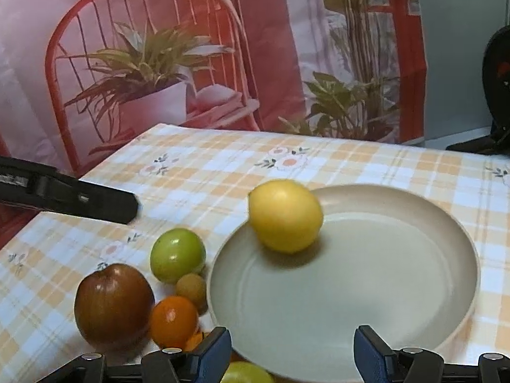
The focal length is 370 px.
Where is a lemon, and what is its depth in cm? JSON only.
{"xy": [285, 215], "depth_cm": 27.8}
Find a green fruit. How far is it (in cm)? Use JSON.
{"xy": [178, 252], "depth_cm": 28.4}
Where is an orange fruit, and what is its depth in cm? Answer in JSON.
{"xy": [173, 317], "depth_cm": 24.1}
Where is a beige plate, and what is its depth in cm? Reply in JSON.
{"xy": [391, 264], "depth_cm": 27.5}
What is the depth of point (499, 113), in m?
1.176
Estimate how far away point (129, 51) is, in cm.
57.5
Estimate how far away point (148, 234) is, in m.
0.375
